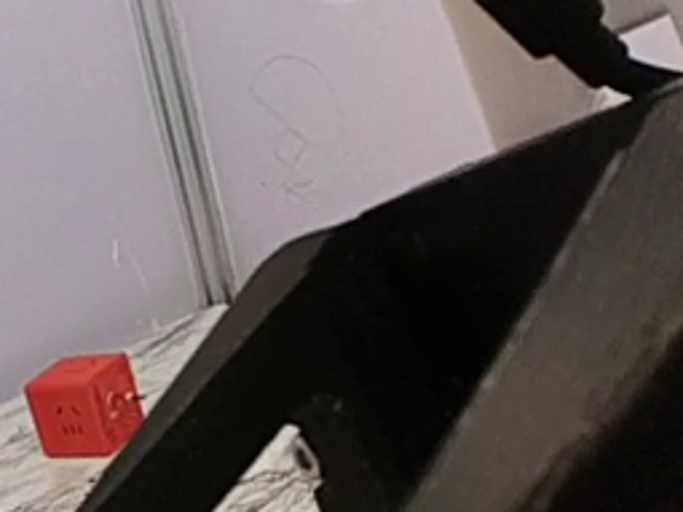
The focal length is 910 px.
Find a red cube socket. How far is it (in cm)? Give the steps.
Pixel: (87, 408)
Edges: (35, 421), (136, 396)
Span in the image = √((136 − 35)² + (421 − 396)²) = 104 px
Physical span ≈ 7.7 cm
Distance from the camera = focal length × physical span ÷ span in the image = 910 × 7.7 ÷ 104 = 67.4 cm
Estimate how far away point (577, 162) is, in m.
0.08
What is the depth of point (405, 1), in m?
0.72
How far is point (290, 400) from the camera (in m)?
0.10
